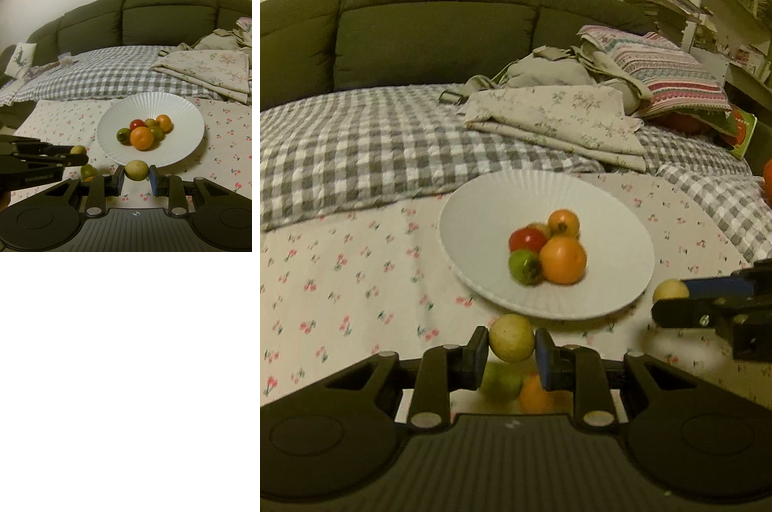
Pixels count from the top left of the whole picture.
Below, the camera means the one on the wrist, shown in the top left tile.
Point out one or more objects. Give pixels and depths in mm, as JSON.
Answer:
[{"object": "white ribbed plate", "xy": [146, 98], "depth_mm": 352}, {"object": "green fruit", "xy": [87, 170], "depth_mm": 248}, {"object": "red fruit", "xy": [137, 124], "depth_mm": 286}]

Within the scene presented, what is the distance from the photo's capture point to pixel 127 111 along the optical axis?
0.343m

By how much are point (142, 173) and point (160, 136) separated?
6.26 inches

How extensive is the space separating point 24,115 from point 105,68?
1.986 ft

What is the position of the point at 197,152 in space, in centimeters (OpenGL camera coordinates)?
(13.4, -4.9, -24.7)

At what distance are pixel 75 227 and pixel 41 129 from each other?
1.506 feet

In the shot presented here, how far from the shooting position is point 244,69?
32.0cm

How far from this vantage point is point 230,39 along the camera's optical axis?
41.3cm

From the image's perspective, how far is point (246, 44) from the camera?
325mm

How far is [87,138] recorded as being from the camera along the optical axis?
337 mm

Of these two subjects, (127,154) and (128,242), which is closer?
(128,242)

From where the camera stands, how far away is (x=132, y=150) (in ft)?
0.872

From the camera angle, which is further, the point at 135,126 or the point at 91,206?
the point at 135,126

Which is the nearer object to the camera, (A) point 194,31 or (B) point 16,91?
(A) point 194,31

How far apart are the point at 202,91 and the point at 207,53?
21.6 centimetres

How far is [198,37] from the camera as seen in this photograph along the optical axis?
600 millimetres

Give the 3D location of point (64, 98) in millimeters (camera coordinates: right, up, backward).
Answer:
(-232, 105, -510)

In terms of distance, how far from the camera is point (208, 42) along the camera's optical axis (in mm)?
474
